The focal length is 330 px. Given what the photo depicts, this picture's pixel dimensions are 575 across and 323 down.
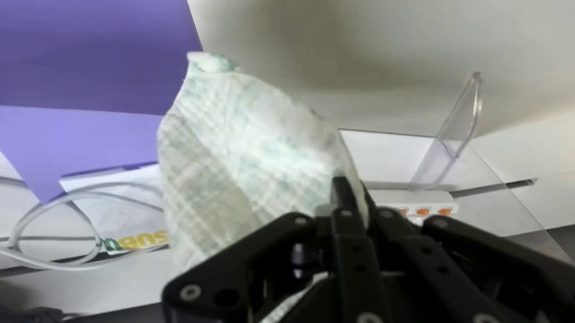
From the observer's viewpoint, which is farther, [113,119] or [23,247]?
[23,247]

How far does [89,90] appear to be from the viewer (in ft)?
1.157

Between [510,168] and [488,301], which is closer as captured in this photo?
[488,301]

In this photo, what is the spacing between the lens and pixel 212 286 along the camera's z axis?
8.8cm

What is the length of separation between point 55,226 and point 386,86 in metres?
0.493

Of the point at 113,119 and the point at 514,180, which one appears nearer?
the point at 113,119

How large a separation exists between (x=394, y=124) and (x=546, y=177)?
363 mm

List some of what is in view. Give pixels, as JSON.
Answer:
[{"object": "pale cable", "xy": [62, 267]}]

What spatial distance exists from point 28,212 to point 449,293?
531 mm

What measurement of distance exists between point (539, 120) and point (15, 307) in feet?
3.015

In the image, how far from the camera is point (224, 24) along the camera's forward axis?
333mm

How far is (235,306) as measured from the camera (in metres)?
0.087

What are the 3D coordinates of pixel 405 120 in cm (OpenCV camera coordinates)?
(16.2, -5.9, 45.6)

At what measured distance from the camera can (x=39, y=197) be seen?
42.3cm

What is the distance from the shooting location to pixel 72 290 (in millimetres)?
569

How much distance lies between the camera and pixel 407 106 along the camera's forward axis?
441 mm

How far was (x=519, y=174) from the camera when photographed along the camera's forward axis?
578 mm

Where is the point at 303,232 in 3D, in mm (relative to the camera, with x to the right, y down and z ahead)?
(5, 24, 116)
